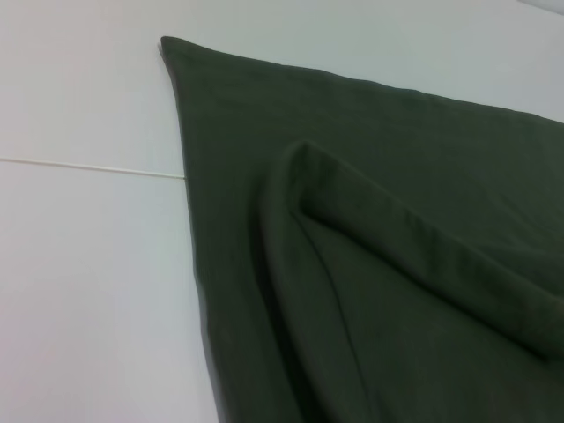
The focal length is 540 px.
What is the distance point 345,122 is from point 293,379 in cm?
24.4

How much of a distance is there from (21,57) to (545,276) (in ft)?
1.20

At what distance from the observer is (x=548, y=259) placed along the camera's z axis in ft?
1.21

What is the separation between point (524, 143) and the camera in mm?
505

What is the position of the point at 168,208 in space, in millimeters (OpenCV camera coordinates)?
(-58, -4, 290)

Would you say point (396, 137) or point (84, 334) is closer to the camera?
point (84, 334)

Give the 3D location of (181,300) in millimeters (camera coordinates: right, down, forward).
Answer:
(-44, 39, 249)

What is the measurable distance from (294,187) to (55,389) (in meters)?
0.17

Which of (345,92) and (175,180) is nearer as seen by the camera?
(175,180)

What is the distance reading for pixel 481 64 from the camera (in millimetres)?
633

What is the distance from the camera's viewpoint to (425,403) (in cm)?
24.8

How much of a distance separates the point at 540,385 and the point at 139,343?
0.20 meters

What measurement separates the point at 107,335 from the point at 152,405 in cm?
3.6

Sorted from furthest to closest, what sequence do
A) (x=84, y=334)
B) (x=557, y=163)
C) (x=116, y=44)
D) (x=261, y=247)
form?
(x=557, y=163) > (x=116, y=44) > (x=261, y=247) > (x=84, y=334)

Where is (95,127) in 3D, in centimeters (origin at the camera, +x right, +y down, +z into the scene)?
(-10.7, -5.2, 32.0)

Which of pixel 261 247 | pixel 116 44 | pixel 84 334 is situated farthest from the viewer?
pixel 116 44

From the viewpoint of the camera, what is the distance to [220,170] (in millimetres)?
328

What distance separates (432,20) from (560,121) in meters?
0.22

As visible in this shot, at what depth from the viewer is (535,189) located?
44.4 centimetres

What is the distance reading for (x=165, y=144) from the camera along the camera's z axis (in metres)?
0.33

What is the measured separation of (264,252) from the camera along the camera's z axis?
0.939 feet

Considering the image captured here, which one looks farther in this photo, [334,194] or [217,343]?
[334,194]

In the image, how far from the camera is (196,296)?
0.829ft
